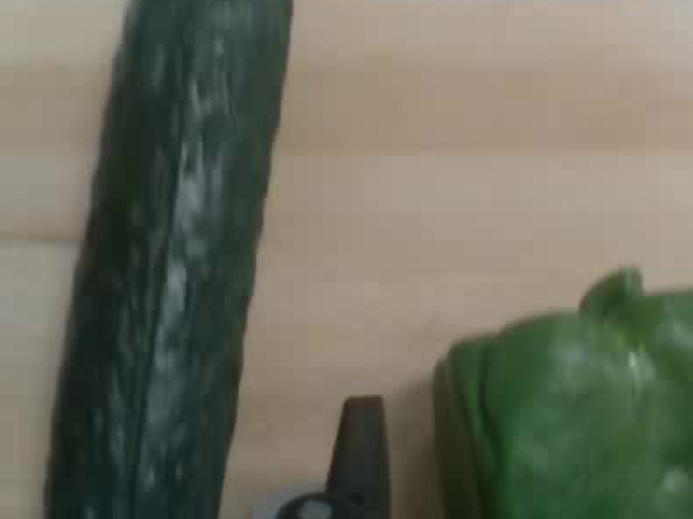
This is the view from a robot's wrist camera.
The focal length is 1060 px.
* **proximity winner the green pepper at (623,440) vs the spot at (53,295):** the green pepper at (623,440)
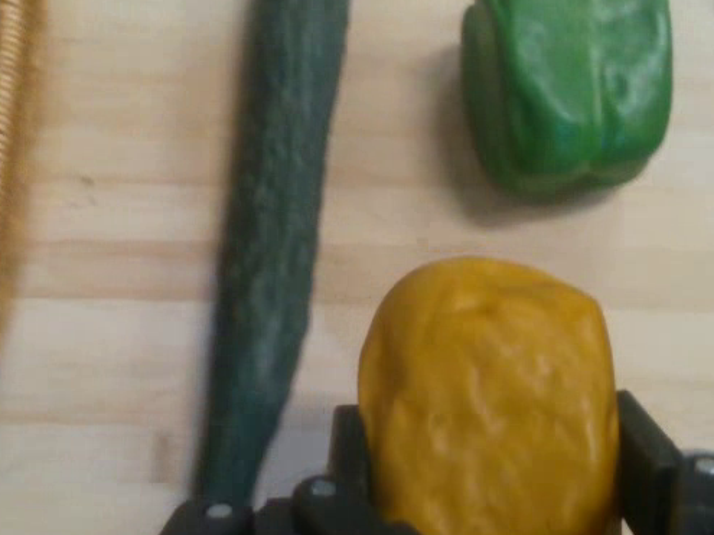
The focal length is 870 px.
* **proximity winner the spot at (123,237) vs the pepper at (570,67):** the pepper at (570,67)
